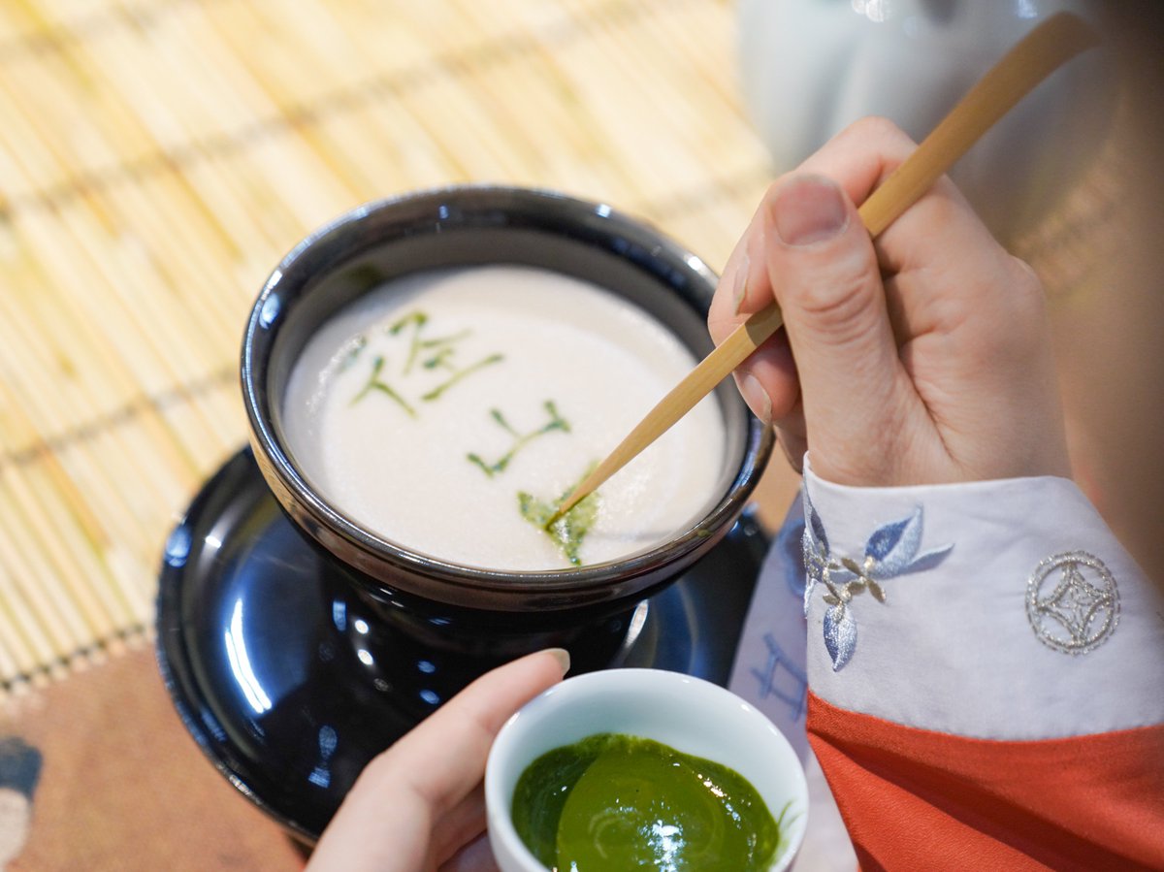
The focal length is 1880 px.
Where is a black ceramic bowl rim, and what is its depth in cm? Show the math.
Position in the image: (432, 565)
Edges: (283, 263), (688, 562)
Size in pixels = √((688 - 283)² + (562 - 263)²) = 503 px
Physical size ≈ 11.8 cm
Distance = focal length × physical size / size in pixels = 1880 × 11.8 / 503 = 44.1 cm
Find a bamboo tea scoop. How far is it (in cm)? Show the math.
Position in the image: (872, 213)
Edges: (546, 525), (1077, 17)
Size in pixels = √((1077 - 546)² + (525 - 17)²) = 735 px
Physical size ≈ 14.8 cm
Distance = focal length × physical size / size in pixels = 1880 × 14.8 / 735 = 37.9 cm
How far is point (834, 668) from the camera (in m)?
0.429
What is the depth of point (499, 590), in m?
0.417
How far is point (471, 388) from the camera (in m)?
0.483
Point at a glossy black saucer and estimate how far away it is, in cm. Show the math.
Position in the image: (343, 663)
Edges: (162, 659), (739, 627)
Size in pixels = √((739 - 162)² + (659 - 627)²) = 578 px
Physical size ≈ 15.0 cm
Distance = focal length × physical size / size in pixels = 1880 × 15.0 / 578 = 48.8 cm
